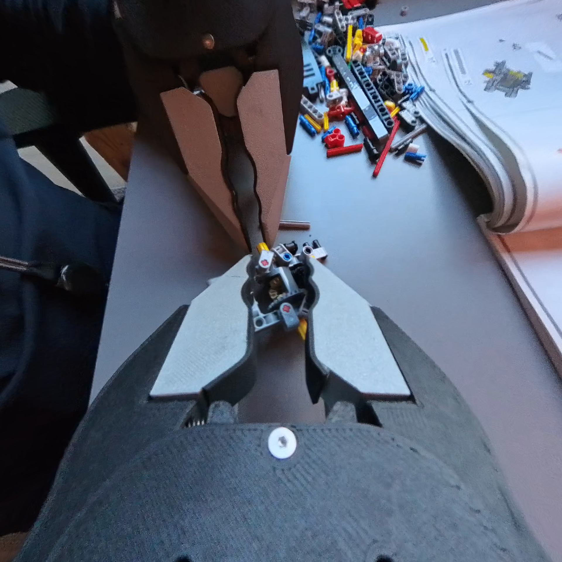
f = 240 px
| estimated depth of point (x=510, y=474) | 12.4 cm |
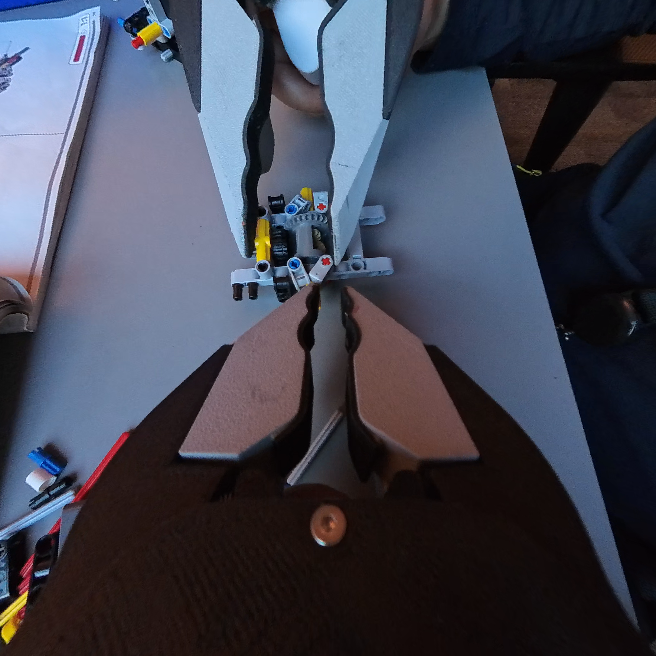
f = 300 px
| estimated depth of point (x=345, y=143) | 12.3 cm |
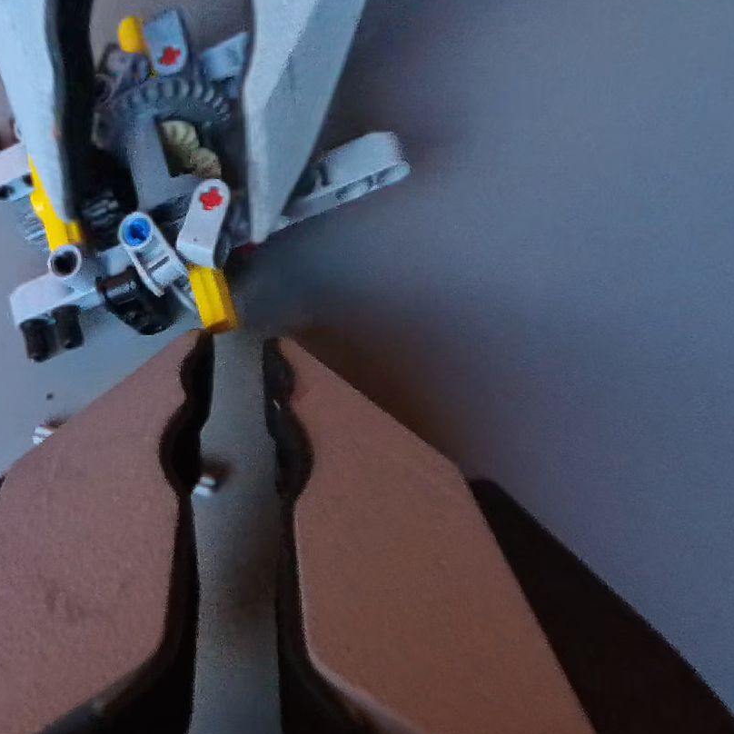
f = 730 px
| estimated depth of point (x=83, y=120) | 12.8 cm |
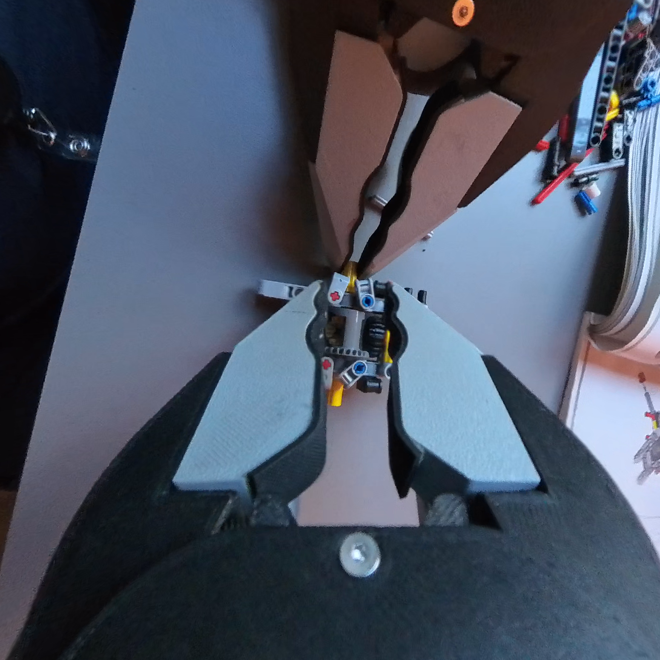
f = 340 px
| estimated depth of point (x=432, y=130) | 11.3 cm |
